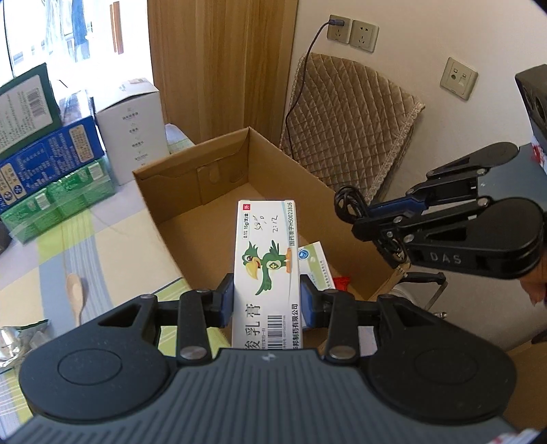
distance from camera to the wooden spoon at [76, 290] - 12.6in.
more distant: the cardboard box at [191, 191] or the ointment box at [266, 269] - The cardboard box.
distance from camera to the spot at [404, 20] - 17.1in.
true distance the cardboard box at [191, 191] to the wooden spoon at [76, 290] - 10.7in.
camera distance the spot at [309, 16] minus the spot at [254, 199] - 5.4in.
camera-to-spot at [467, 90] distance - 16.5in.
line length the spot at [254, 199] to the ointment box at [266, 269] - 13.9in.
